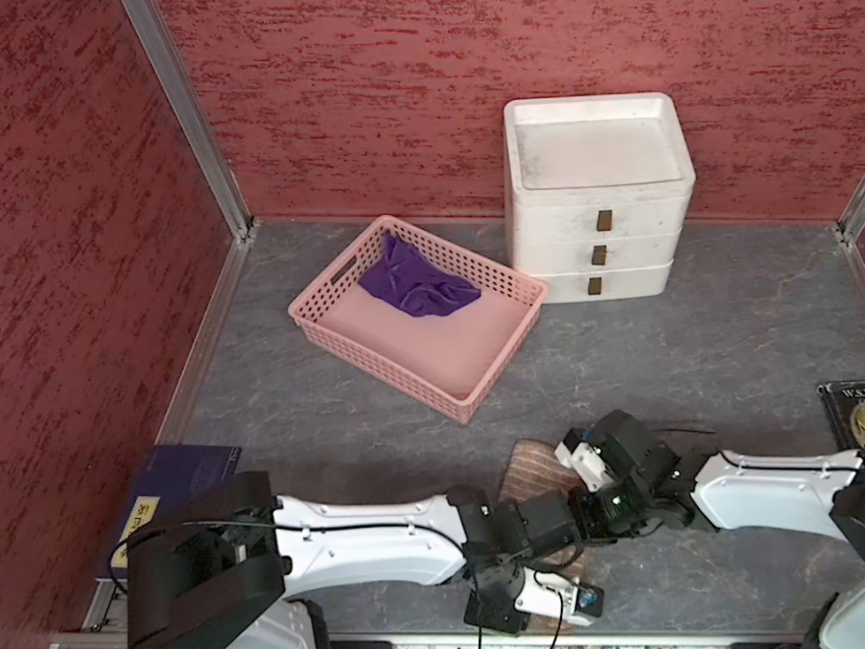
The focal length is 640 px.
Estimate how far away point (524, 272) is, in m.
1.051
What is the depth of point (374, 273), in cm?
112.3
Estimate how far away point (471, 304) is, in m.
1.105
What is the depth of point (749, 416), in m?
0.987
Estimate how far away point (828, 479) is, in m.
0.522
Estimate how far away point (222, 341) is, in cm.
106.9
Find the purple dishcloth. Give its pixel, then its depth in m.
(405, 279), 1.100 m
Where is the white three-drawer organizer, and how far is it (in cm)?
(594, 227), 97.7 cm
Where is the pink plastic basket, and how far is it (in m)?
(451, 362), 1.039 m
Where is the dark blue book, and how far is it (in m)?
(202, 470), 0.910 m
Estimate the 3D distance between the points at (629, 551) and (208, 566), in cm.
55.5
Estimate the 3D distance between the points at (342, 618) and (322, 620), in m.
0.123
